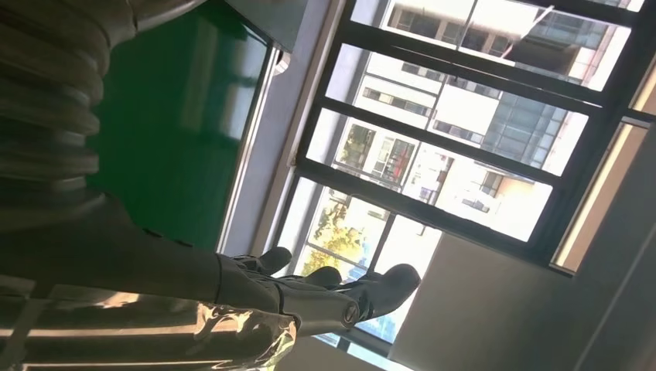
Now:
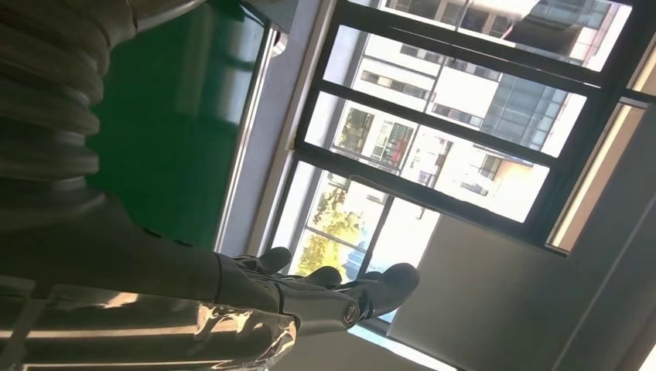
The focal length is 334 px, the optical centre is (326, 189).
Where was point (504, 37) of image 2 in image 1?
[504, 56]
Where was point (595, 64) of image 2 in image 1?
[595, 83]
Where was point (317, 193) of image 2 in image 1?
[318, 208]
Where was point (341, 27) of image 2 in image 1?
[343, 46]
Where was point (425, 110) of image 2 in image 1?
[426, 127]
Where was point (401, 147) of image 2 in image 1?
[402, 163]
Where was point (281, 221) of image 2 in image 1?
[282, 237]
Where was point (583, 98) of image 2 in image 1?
[585, 117]
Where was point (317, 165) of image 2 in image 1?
[318, 180]
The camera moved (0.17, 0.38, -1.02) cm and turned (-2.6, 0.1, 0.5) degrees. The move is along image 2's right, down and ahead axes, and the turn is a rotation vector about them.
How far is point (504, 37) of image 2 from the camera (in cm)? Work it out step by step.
Same point in image 1: (504, 56)
Lens distortion: small
Without the rotation = (504, 56) rotated by (2.6, -0.1, -0.5) degrees = (505, 37)
Shift in x = 505 − 504 = 1 px, too small to triangulate
Depth by eye ≈ 207.5 cm
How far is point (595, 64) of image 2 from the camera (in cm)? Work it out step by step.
Same point in image 1: (595, 83)
Lens distortion: small
Without the rotation = (595, 83) rotated by (2.6, -0.1, -0.5) degrees = (597, 64)
Shift in x = 597 − 595 = 2 px, too small to triangulate
Depth by eye ≈ 191.2 cm
